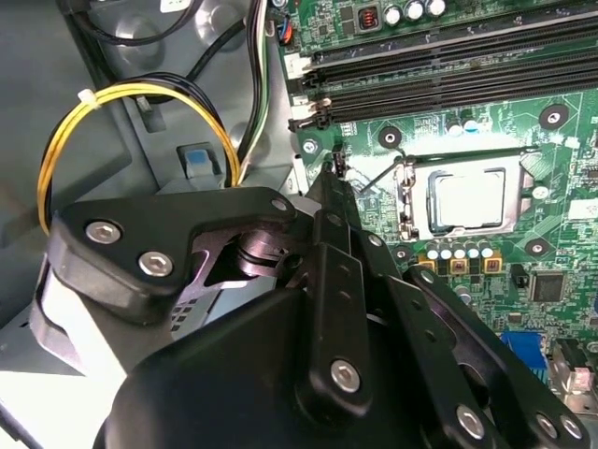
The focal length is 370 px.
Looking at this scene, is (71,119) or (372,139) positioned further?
(372,139)

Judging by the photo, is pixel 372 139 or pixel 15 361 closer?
pixel 15 361

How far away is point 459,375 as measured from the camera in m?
0.077

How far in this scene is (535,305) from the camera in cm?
22.8

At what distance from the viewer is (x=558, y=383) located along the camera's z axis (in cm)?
23.2

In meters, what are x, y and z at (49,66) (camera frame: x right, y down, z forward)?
(-0.124, -0.078, 0.182)

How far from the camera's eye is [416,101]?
0.581ft

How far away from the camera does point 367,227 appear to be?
0.226m

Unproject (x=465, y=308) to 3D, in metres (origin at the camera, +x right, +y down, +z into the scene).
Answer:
(0.052, 0.026, 0.114)

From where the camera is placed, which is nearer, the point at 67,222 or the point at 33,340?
the point at 67,222

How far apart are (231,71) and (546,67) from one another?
15.2cm

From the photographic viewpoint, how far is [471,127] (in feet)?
0.591

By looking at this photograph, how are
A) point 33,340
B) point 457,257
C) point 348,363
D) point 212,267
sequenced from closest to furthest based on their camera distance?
point 348,363
point 212,267
point 33,340
point 457,257

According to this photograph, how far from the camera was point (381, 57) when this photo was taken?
6.58 inches

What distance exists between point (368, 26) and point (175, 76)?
8.7cm

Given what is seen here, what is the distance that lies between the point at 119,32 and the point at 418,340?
223 mm

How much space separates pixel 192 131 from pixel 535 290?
23.1cm

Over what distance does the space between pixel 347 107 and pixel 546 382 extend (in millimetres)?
204

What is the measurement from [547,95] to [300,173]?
130 mm

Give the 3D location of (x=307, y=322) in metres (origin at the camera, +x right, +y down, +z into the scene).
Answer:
(0.002, 0.020, 0.076)

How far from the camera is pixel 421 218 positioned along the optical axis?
0.688 ft

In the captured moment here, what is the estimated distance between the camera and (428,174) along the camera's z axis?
0.195 m

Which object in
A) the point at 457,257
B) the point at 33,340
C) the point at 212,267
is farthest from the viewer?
the point at 457,257
